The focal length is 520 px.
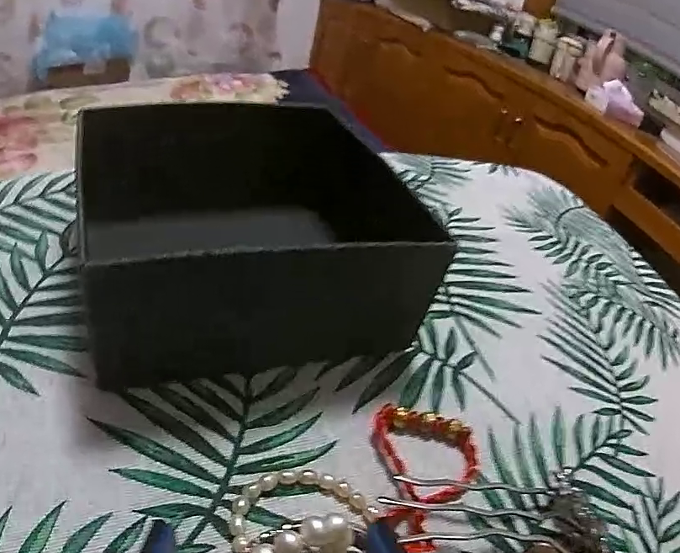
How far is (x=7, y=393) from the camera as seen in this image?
0.497 ft

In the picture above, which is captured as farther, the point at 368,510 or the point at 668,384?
the point at 668,384

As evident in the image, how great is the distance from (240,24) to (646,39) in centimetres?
153.4

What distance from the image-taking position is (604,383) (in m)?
0.244

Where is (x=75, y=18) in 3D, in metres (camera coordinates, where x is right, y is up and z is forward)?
(-0.932, 1.054, 1.619)

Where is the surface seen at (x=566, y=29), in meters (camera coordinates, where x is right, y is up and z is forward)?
(0.872, 0.990, 1.698)

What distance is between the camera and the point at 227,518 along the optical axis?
0.140 m

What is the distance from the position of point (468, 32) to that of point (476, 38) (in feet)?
0.128

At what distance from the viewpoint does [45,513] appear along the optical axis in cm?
12.3

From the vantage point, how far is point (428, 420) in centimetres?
18.6

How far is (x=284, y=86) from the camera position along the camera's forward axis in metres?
1.401

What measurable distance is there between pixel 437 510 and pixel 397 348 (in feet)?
0.238

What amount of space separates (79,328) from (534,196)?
359 mm

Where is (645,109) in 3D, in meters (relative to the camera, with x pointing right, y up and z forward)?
(0.981, 0.594, 1.408)

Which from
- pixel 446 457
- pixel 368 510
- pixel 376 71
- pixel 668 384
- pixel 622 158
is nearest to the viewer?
pixel 368 510

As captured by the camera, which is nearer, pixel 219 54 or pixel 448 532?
pixel 448 532

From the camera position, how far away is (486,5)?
5.187ft

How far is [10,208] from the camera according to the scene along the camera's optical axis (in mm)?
235

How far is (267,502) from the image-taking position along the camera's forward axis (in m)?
0.148

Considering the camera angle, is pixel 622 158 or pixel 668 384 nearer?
pixel 668 384

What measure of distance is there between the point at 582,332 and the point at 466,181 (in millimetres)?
156

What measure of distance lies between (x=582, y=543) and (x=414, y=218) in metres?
0.137

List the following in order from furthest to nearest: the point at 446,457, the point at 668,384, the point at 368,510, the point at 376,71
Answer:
the point at 376,71 > the point at 668,384 > the point at 446,457 > the point at 368,510
